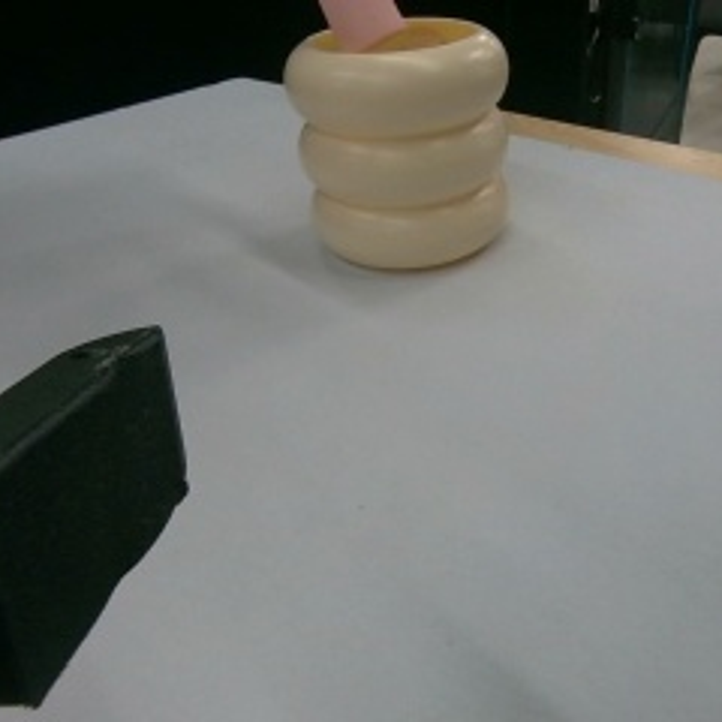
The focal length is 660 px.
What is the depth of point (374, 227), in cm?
30.4
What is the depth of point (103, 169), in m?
0.46
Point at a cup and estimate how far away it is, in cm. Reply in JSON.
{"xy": [401, 142], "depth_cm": 28.4}
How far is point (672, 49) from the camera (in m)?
1.77
